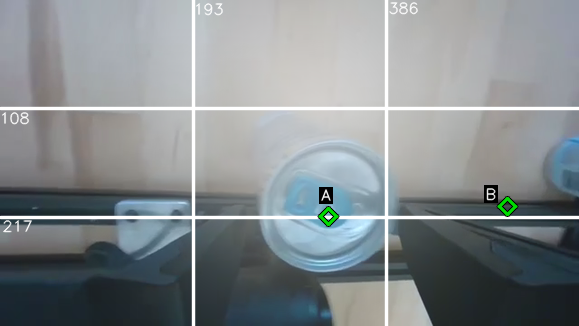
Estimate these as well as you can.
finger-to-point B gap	0.257 m.
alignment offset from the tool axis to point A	0.003 m to the right / 0.001 m up.
